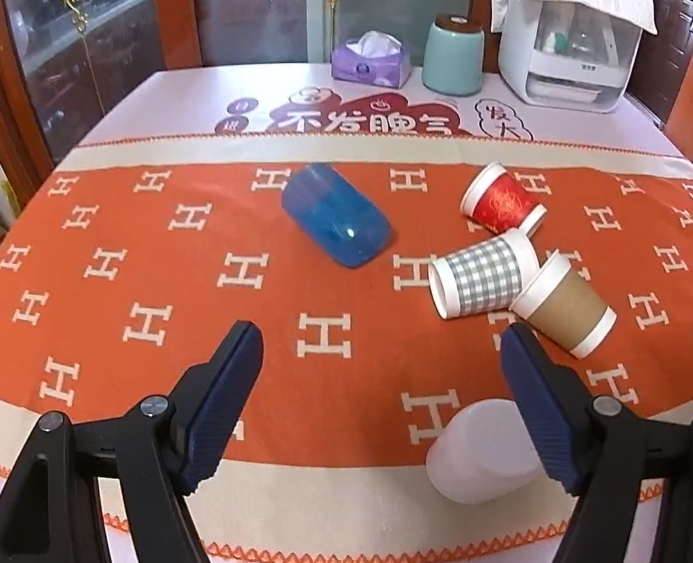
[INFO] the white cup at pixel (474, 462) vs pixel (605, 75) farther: Pixel (605, 75).
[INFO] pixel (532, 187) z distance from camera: 47.9 cm.
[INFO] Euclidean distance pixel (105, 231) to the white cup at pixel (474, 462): 47.1 cm.
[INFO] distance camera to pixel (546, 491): 25.2 cm.
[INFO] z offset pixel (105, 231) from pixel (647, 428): 36.6 cm.
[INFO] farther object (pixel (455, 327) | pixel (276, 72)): Pixel (276, 72).
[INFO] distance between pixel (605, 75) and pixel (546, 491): 71.3 cm.
